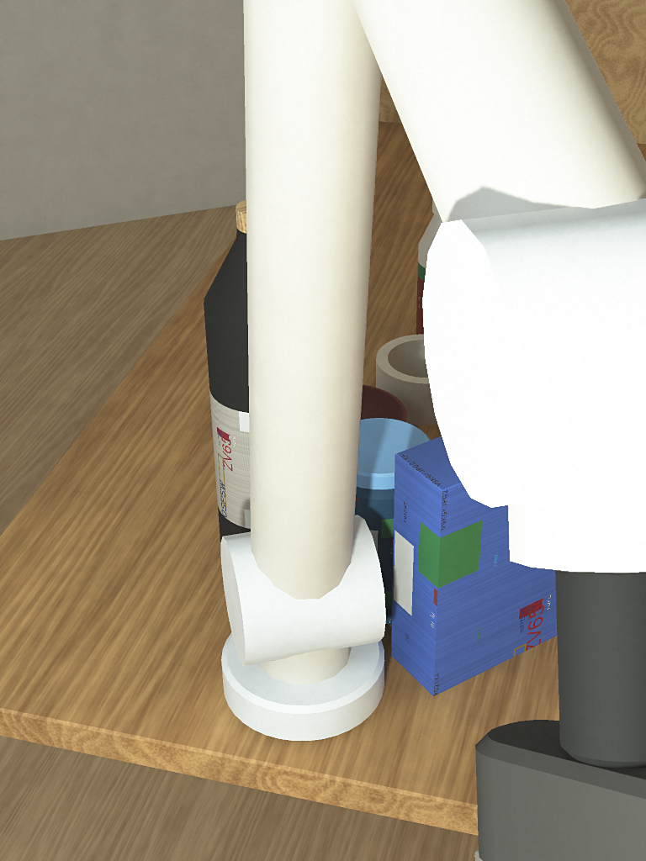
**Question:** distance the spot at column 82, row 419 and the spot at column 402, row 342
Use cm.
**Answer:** About 166 cm.

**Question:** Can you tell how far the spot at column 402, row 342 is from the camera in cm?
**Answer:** About 137 cm.

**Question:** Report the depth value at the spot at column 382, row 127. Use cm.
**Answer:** About 202 cm.

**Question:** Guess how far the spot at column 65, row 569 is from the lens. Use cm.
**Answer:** About 114 cm.

